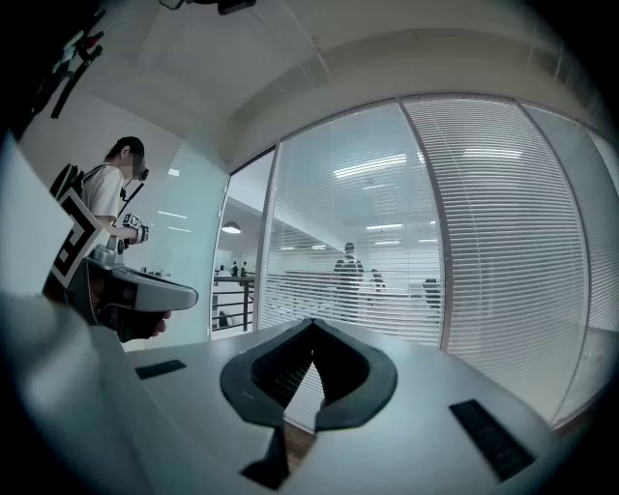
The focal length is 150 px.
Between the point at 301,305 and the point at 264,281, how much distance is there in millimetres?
300

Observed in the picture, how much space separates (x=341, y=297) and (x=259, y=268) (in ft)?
1.81

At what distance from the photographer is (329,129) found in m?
0.88

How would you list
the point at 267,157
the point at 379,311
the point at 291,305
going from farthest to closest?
the point at 267,157 > the point at 291,305 > the point at 379,311

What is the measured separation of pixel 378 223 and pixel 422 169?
34.4 cm

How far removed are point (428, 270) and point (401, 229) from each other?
0.20 metres

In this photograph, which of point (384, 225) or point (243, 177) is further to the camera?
point (243, 177)

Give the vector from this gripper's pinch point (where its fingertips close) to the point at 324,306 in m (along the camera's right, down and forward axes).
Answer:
(0.071, 0.235, 0.548)

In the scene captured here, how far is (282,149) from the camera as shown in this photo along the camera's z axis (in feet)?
3.60

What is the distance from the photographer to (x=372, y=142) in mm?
692

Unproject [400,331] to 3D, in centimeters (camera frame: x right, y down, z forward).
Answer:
(35.0, 33.2, 46.8)

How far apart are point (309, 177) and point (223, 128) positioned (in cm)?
182.1

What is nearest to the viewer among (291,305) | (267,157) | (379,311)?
(379,311)

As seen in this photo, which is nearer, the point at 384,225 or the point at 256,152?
the point at 384,225

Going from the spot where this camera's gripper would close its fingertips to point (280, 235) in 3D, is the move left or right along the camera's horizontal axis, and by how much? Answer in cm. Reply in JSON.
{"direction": "left", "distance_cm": 18.3}

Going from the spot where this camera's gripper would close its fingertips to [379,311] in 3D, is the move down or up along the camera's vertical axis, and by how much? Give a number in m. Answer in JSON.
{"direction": "down", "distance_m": 0.214}

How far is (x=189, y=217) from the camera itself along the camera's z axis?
122.6 centimetres

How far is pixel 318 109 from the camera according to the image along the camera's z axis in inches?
38.64

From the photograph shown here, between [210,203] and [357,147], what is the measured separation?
1.55 metres

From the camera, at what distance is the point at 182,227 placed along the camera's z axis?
3.822ft

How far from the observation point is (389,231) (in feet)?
1.90

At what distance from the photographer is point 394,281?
0.53 meters

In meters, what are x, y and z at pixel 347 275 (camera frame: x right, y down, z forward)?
(0.165, 0.131, 0.636)

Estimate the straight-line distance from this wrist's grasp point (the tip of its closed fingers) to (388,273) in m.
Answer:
0.55

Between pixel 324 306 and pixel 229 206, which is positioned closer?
pixel 324 306

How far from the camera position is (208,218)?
1.38 meters

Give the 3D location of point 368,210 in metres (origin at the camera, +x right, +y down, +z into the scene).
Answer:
(0.270, -0.165, 0.643)
